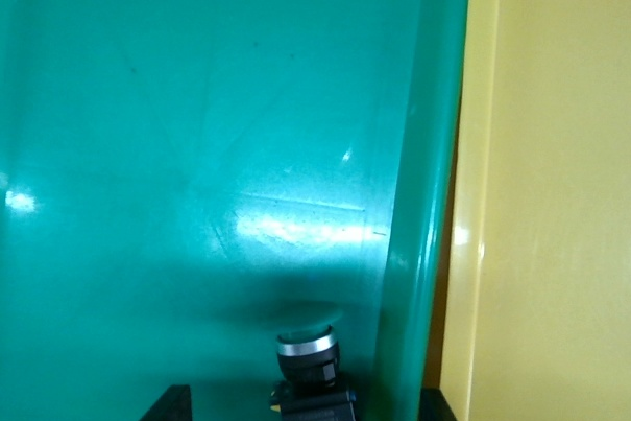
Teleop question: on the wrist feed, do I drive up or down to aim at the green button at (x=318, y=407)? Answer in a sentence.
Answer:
It has to go down to point at the green button at (x=318, y=407).
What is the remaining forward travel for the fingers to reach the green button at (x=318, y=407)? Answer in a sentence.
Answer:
I'd say 0.017m.
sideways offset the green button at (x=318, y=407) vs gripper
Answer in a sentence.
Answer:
It's 0.003m right.
